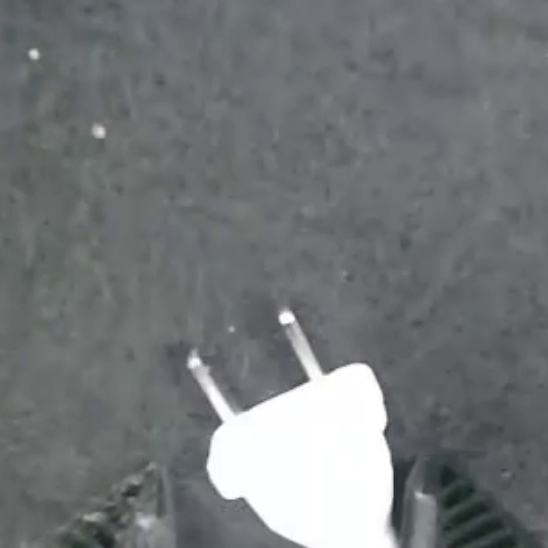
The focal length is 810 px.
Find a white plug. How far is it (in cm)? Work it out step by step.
Pixel: (304, 455)
Opposite edges: (216, 487), (389, 454)
Apparent span = sqrt((389 - 216)^2 + (487 - 454)^2) = 176 px
True span: about 2.6 cm
Depth = focal length * true span / apparent span = 810 * 2.6 / 176 = 12.0 cm
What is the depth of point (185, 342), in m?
0.11
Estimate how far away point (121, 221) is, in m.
0.10
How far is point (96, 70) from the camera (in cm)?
9.5
